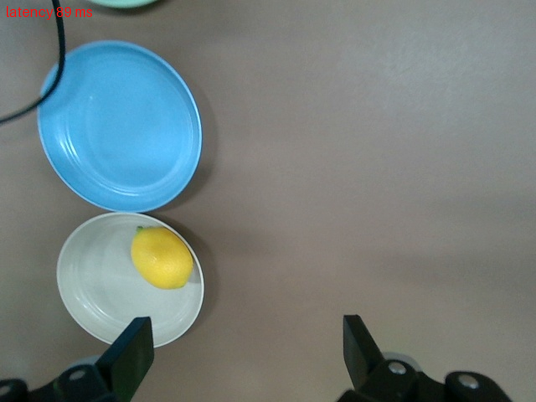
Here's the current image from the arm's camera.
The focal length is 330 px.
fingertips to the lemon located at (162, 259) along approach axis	8 inches
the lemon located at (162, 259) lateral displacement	4 inches to the left
